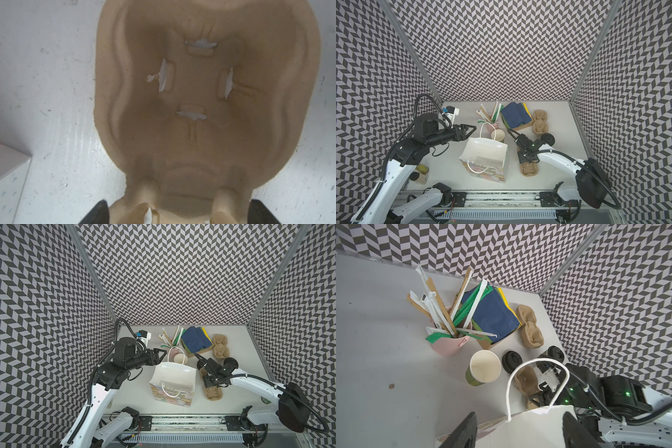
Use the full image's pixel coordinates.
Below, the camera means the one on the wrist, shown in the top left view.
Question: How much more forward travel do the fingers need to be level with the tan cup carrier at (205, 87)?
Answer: 5.4 centimeters in the pointing direction.

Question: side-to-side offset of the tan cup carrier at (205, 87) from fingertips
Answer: 2.2 centimeters to the right, roughly.

